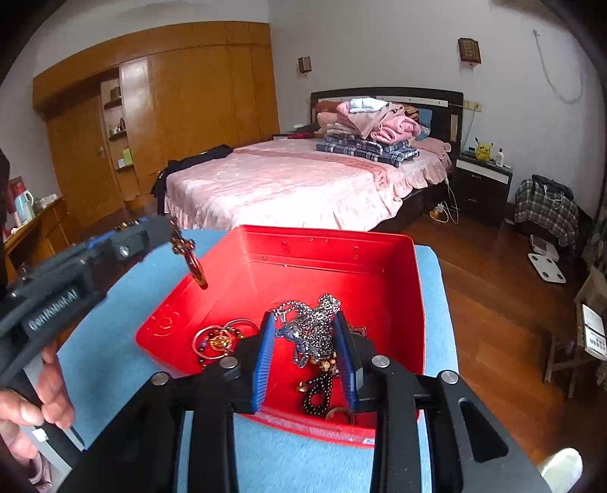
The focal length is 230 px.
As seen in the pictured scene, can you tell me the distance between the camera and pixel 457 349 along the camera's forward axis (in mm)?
696

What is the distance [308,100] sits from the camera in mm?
2704

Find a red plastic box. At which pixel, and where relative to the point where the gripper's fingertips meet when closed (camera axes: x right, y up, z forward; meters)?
[379,273], offset (0.105, 0.016, 0.184)

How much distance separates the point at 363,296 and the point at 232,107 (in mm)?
3528

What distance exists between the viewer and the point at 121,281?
1.176 ft

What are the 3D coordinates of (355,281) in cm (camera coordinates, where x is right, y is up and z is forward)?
(7.1, -3.2, 31.4)

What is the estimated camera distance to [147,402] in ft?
0.163

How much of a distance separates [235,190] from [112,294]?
1.980 feet

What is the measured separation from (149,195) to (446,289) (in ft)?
10.882

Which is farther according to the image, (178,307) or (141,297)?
(141,297)

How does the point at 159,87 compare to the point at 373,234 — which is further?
the point at 159,87

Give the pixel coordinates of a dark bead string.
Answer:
(317, 391)

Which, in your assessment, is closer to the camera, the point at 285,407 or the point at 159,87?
the point at 285,407

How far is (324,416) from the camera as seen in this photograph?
0.551 ft

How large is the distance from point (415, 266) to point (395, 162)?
1099 millimetres

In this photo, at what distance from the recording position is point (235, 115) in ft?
9.407

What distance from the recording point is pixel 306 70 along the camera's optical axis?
7.790 ft

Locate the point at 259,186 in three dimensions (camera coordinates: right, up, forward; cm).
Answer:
(-17.0, 27.9, 85.8)

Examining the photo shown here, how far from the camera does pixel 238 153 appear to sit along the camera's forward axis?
5.747 feet

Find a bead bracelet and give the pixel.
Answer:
(220, 338)

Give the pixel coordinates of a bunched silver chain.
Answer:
(311, 330)
